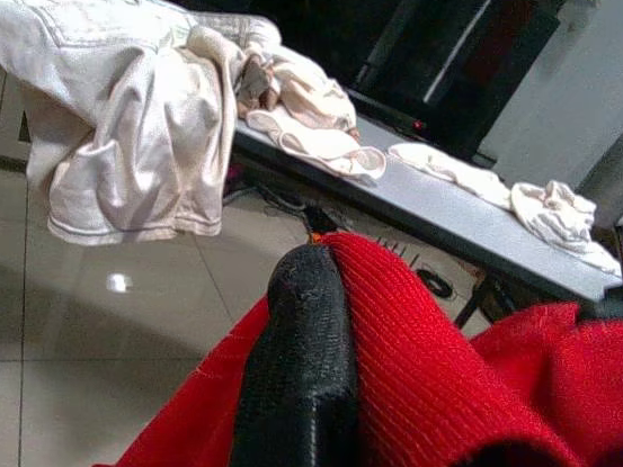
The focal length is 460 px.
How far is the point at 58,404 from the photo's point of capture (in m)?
0.867

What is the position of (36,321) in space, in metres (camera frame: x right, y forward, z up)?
(-0.623, 0.998, -0.200)

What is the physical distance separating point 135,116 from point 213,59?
5.61 inches

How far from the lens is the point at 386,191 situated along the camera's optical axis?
56.3cm

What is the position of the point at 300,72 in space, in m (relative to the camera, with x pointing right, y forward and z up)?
(-0.015, 0.585, 0.207)

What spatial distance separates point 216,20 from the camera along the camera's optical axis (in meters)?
0.677

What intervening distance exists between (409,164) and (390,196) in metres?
0.329

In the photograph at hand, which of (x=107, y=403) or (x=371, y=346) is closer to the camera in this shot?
(x=371, y=346)

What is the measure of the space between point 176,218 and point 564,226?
64.7cm

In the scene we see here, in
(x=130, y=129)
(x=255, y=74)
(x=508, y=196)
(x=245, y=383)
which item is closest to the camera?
(x=245, y=383)

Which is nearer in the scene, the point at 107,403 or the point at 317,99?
the point at 317,99

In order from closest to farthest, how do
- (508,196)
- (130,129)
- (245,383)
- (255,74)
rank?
1. (245,383)
2. (130,129)
3. (255,74)
4. (508,196)

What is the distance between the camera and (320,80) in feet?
2.032

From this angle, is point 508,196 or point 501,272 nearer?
point 501,272

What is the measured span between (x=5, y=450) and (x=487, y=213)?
3.046 feet

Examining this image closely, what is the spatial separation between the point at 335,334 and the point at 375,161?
50.9 centimetres

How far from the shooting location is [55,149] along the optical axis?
430mm

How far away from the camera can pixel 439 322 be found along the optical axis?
0.068m

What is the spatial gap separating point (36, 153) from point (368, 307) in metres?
0.464

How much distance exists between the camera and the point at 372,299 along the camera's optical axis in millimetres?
68

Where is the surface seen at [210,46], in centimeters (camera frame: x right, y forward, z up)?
(-11.8, 52.4, 21.7)

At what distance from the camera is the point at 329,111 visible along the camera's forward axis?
59.2cm

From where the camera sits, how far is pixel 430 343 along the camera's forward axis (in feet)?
0.204
